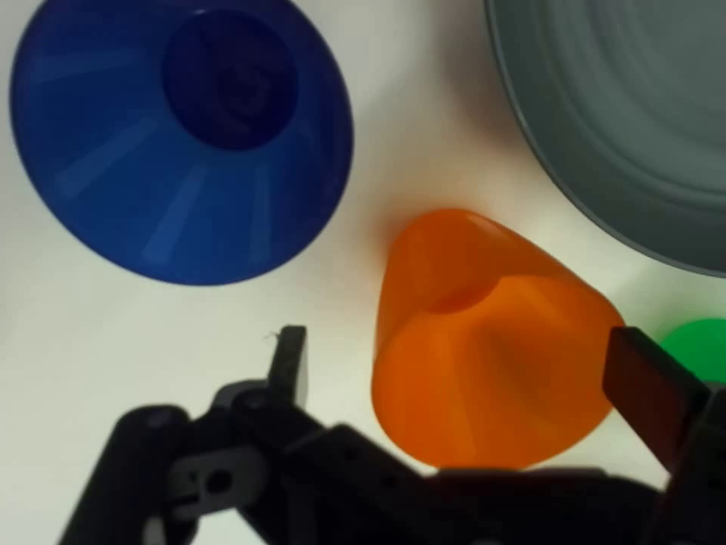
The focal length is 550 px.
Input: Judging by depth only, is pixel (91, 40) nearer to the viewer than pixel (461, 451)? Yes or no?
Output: yes
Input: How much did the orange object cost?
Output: I can't tell from the photo.
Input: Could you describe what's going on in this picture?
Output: A dark gripper reaches in from the bottom of the view, with its fingers on either side of an orange cup-like object. A blue bowl or cone-shaped item, a round gray dish and a bit of something green sit around it on a pale surface.
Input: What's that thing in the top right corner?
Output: It's a round gray dish, like a plate or shallow bowl, partly out of view.
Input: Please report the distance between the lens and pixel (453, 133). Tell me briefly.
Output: Looks like 214 millimetres.
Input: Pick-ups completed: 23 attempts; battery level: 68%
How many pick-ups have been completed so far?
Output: 23 attempts.
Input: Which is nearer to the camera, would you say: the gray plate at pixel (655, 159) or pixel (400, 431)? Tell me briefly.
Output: Pixel (400, 431) is the nearer one.
